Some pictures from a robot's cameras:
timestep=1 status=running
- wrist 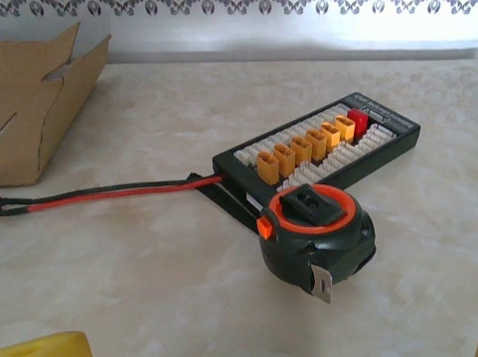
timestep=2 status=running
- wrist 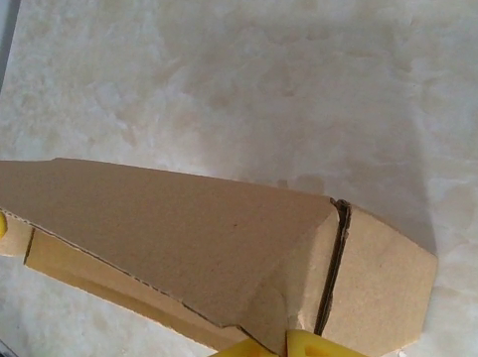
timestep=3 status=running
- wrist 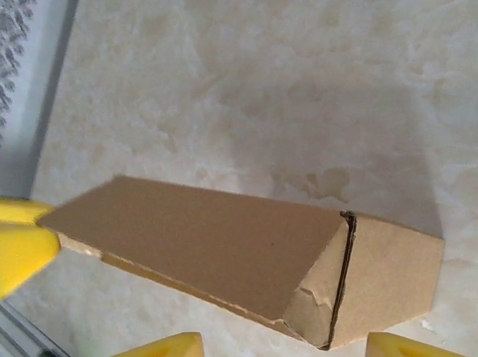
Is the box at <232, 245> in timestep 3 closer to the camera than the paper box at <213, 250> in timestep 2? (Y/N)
N.
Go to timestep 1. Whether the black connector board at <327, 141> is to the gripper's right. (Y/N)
Y.
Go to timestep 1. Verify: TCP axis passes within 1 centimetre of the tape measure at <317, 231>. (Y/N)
N.
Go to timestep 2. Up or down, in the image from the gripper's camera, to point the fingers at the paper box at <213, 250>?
Up.
